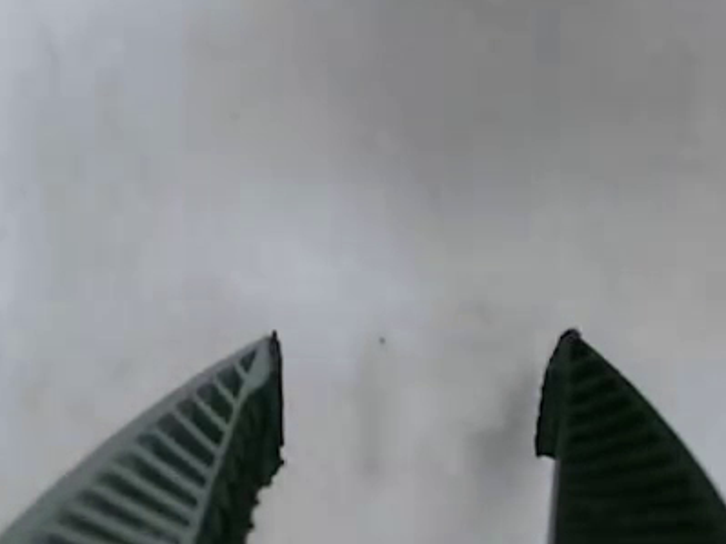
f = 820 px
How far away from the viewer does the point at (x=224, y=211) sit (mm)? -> 165 mm
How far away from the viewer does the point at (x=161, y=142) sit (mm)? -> 171 mm
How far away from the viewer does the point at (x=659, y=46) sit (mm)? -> 142 mm
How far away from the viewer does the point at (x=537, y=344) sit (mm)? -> 145 mm
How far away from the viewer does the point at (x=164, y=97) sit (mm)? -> 171 mm
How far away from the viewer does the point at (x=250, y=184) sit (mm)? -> 164 mm
